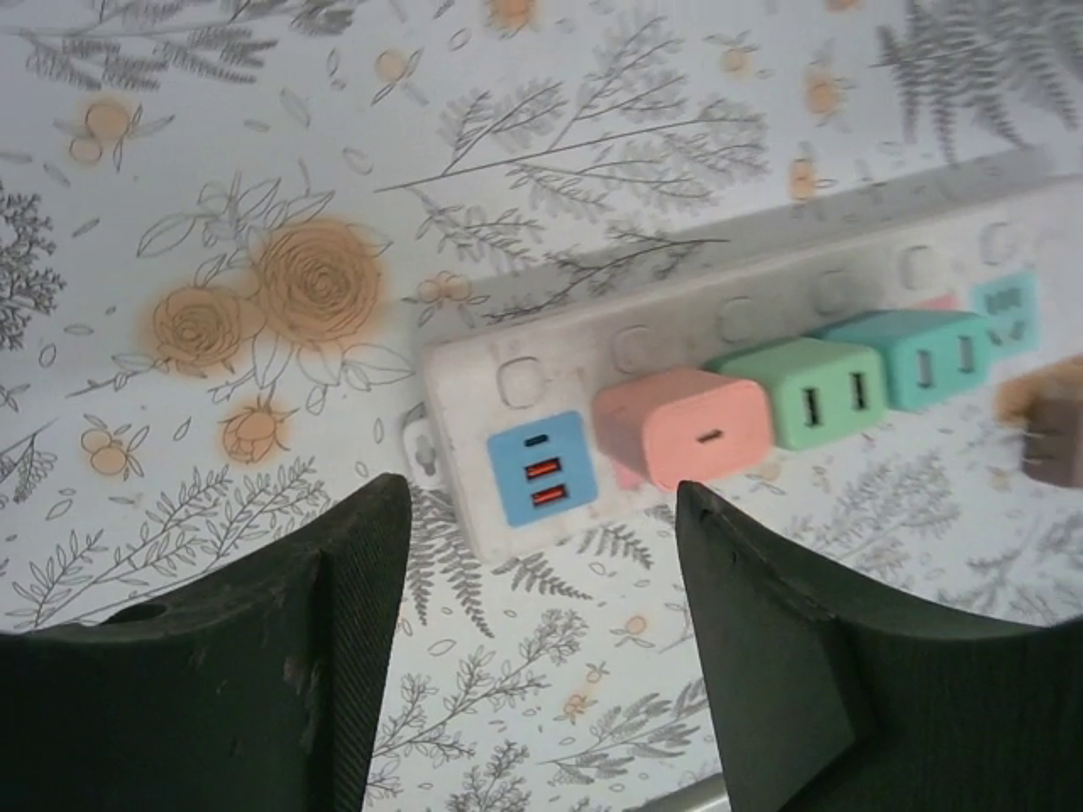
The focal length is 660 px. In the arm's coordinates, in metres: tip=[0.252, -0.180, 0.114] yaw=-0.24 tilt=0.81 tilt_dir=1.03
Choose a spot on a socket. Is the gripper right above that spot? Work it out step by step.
Socket: pixel (728, 312)
Going straight down, the gripper lands at: (476, 441)
Offset right in the image ≈ 0.092 m
Offset up in the image ≈ 0.043 m
Image right, in the arm's axes = (cos(yaw), sin(yaw)) = (cos(-0.24), sin(-0.24)) = (0.971, -0.238)
Image up, in the arm's axes = (-sin(yaw), cos(yaw)) = (0.238, 0.971)
Move = offset right × image right + offset up × image up = 0.092 × (0.971, -0.238) + 0.043 × (0.238, 0.971) = (0.100, 0.020) m
New position = tip + move = (0.252, -0.180) + (0.100, 0.020) = (0.352, -0.160) m
Distance to move = √(0.100² + 0.020²) = 0.102 m
Lined up (within 0.02 m)? 0.102 ≥ 0.02, so no
